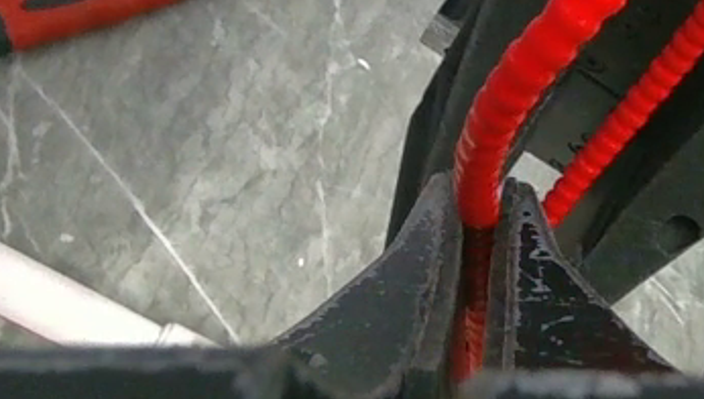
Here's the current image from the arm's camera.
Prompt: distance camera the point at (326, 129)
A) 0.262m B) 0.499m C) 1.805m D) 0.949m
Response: B) 0.499m

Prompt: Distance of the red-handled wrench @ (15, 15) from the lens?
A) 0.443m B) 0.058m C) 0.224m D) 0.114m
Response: A) 0.443m

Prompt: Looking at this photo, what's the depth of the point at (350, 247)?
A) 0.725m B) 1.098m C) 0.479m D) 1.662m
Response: C) 0.479m

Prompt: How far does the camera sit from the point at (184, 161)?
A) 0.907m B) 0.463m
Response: B) 0.463m

